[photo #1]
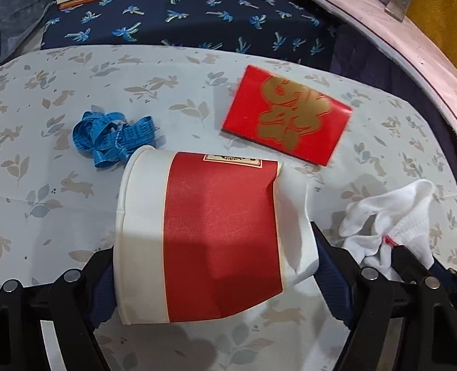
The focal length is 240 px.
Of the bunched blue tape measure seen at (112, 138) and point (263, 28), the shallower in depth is the bunched blue tape measure seen at (112, 138).
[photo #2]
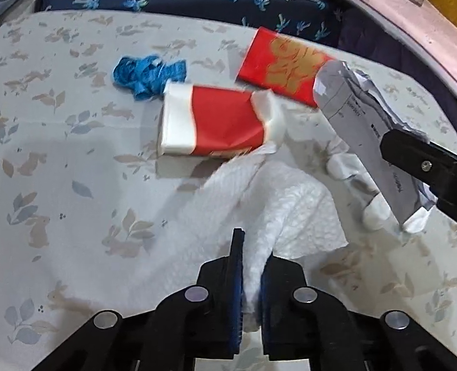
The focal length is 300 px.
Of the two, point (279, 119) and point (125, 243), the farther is point (279, 119).
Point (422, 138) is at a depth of 0.13 m.
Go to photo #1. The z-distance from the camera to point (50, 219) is 0.13 m.
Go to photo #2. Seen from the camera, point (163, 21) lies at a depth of 0.32 m.
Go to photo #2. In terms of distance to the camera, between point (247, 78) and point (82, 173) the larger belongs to point (247, 78).
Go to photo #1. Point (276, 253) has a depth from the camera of 0.09 m.
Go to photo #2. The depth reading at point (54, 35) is 0.27 m.
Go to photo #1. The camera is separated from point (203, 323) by 0.12 m.
